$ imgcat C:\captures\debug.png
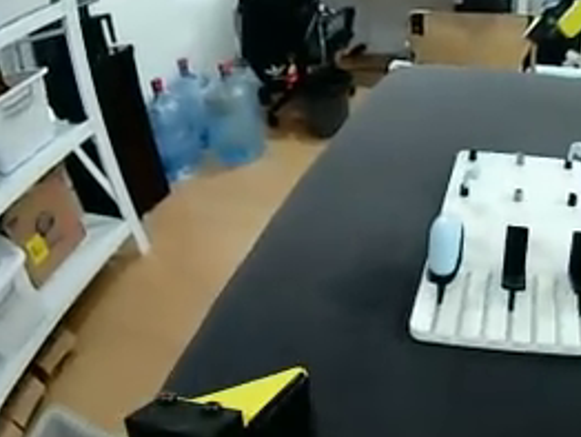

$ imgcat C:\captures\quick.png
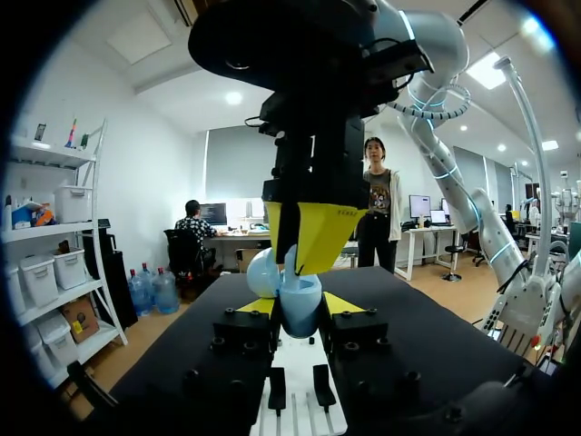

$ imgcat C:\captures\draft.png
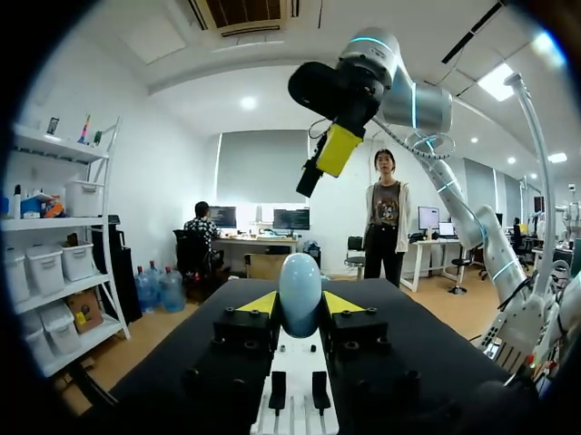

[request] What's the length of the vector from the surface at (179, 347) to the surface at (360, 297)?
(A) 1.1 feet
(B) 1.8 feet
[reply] B
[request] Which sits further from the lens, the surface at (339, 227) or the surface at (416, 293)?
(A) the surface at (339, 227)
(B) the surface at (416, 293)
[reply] A
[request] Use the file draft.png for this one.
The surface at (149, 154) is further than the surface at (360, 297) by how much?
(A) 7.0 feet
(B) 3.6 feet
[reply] B
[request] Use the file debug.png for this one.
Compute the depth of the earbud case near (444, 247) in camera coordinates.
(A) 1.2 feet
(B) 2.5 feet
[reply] A
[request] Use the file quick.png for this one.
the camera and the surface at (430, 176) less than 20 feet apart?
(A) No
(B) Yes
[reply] B
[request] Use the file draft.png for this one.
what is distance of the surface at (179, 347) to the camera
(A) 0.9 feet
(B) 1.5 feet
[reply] A
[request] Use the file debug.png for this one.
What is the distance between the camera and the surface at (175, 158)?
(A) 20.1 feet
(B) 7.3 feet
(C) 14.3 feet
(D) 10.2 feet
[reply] B
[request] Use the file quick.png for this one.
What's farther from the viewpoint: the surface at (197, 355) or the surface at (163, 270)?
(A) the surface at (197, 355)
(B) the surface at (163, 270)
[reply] B
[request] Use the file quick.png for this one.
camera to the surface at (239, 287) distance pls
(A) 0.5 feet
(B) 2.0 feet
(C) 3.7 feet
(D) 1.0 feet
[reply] B
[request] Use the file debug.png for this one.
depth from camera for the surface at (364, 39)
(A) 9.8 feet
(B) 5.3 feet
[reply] A
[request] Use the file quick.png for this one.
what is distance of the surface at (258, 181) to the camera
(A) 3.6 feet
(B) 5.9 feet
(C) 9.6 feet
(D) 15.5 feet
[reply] C
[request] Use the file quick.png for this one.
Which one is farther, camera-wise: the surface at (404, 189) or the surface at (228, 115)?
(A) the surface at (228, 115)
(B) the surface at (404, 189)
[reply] B
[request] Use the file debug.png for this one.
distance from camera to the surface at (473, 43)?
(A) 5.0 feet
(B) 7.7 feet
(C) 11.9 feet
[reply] A
